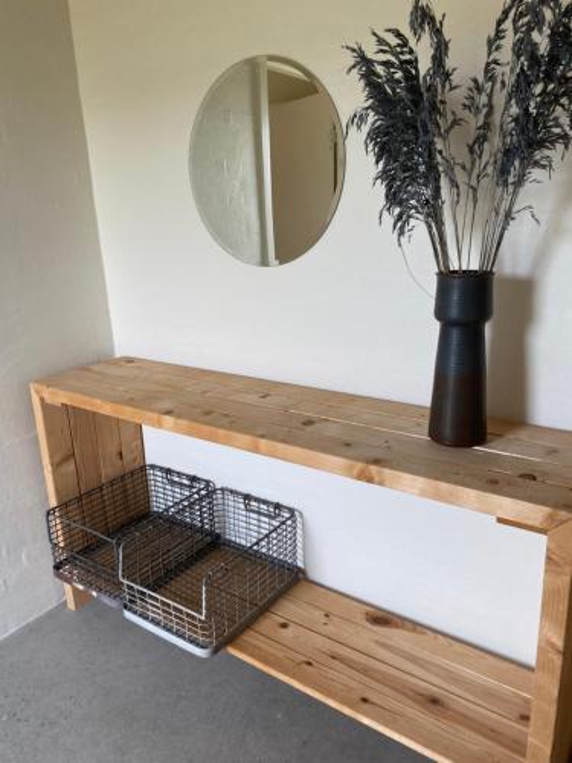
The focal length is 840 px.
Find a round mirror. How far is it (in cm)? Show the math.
Position in the image: (267, 160)
Opposite edges: (266, 264), (267, 57)
Apparent span = sqrt((267 - 266)^2 + (264 - 57)^2) = 207 px
Physical span: about 45.9 cm
Distance = focal length * physical span / apparent span = 840 * 45.9 / 207 = 186.3 cm
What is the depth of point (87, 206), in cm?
219.7
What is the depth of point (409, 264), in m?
1.727
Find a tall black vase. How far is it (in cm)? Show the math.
Position in the image: (461, 359)
Opposite edges: (456, 446), (465, 272)
Apparent span = sqrt((465 - 456)^2 + (446 - 272)^2) = 174 px
Physical span: about 31.2 cm
Distance = focal length * physical span / apparent span = 840 * 31.2 / 174 = 150.6 cm
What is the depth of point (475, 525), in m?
1.772
